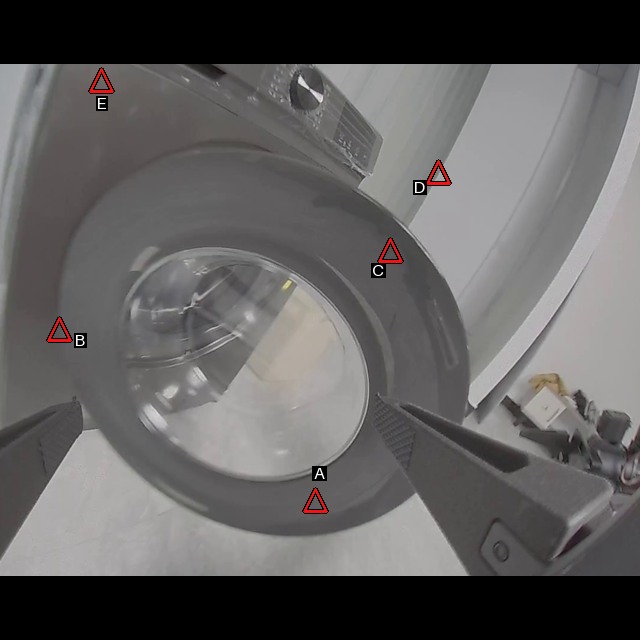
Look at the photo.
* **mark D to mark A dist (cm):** 262.1
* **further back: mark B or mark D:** mark D
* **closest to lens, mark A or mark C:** mark C
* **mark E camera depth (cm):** 18.1
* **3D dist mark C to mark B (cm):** 40.8
